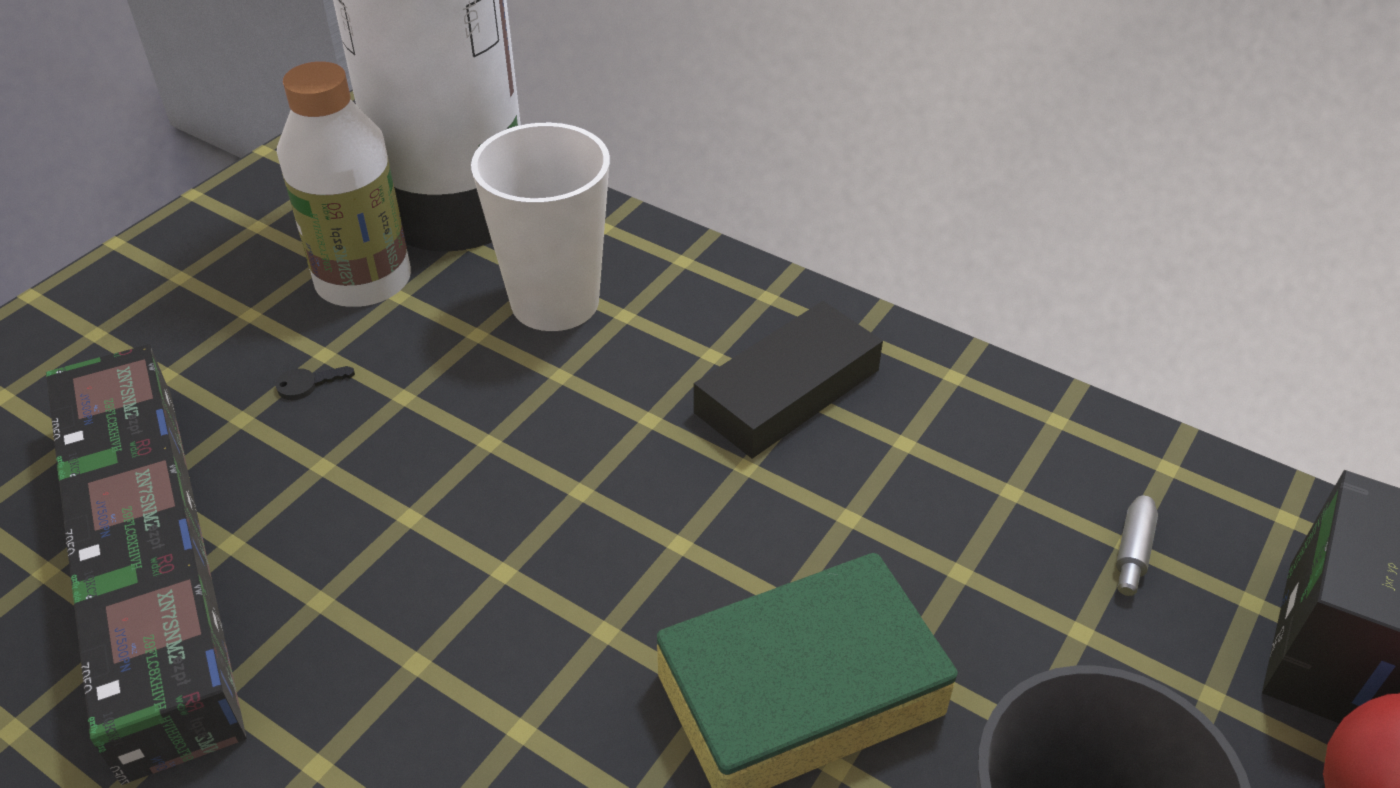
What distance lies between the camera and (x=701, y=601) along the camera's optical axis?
539 millimetres

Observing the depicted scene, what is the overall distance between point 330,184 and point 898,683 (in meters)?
0.368

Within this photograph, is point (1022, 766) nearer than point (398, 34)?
Yes

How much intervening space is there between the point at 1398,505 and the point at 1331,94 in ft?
5.677

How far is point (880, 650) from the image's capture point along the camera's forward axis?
486mm

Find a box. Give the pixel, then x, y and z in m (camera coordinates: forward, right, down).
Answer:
[138,570], at (0.504, -0.229, 0.072)

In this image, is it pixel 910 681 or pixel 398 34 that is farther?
pixel 398 34

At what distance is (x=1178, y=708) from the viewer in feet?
1.297

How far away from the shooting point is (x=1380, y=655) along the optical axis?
46.4cm

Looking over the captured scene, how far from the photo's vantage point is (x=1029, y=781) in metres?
0.435

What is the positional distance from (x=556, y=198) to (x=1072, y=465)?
0.279 metres

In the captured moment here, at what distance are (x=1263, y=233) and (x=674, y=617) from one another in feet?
4.796

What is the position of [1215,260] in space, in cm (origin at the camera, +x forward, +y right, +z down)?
(167.5, 69.9, -18.1)

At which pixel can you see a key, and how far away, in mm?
(308, 381), 628 mm

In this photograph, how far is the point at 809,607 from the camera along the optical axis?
500 millimetres

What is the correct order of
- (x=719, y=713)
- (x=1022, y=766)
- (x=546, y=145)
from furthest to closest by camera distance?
(x=546, y=145), (x=719, y=713), (x=1022, y=766)

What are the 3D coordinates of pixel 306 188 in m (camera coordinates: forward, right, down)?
(0.621, -0.198, -0.103)

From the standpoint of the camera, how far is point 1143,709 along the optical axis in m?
0.405

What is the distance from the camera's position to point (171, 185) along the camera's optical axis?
1784 mm
